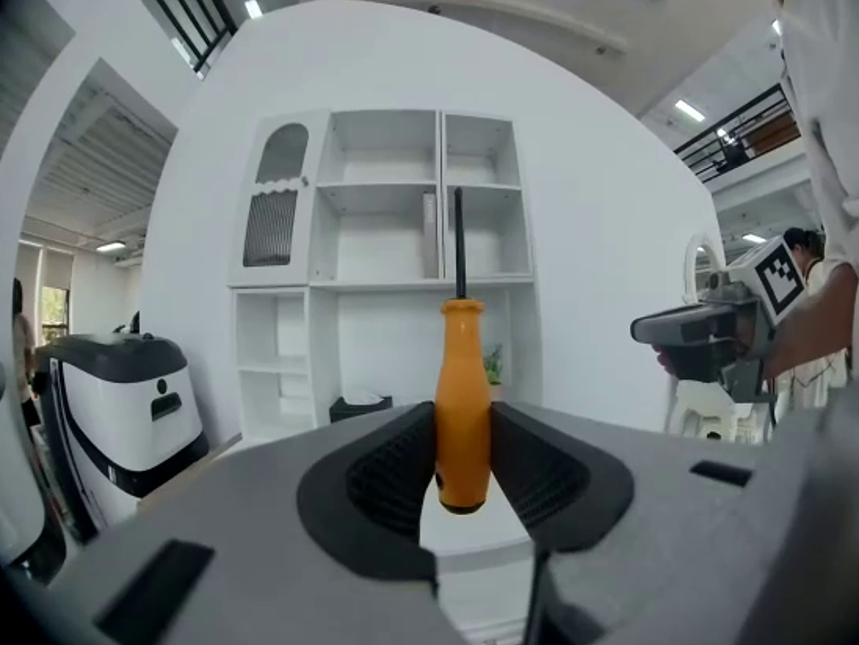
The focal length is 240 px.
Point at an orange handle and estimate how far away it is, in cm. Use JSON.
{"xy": [461, 400], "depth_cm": 10.7}
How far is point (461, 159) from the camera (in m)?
0.980
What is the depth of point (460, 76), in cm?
102.2
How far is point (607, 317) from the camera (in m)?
1.033
